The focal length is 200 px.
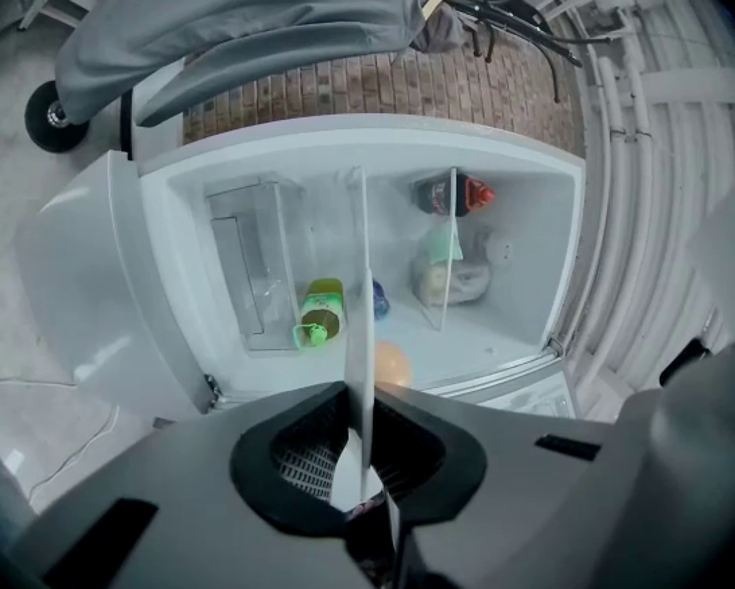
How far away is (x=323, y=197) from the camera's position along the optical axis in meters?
0.61

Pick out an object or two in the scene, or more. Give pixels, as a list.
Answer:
- egg (392, 365)
- plate (361, 330)

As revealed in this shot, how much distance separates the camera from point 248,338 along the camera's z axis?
16.85 inches

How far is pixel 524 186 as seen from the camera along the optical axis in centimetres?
39.6

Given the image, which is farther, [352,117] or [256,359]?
[256,359]

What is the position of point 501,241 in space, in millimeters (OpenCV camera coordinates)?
(383, -145, 515)

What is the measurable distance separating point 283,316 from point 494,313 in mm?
597

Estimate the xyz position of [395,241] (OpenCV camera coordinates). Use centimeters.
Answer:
(9.9, -18.6, 70.5)

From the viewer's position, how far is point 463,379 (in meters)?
0.38

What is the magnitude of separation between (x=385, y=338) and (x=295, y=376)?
23.8 centimetres

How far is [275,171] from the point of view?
31.5 centimetres

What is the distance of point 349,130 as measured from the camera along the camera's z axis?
0.21 metres

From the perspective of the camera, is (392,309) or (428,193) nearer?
(428,193)

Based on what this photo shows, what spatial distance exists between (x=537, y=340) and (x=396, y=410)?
1.831ft

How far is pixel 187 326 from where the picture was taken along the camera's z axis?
0.28 metres

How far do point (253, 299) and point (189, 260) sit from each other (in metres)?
0.16

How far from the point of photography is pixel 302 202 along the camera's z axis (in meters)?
0.60

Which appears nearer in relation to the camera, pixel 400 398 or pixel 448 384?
pixel 400 398
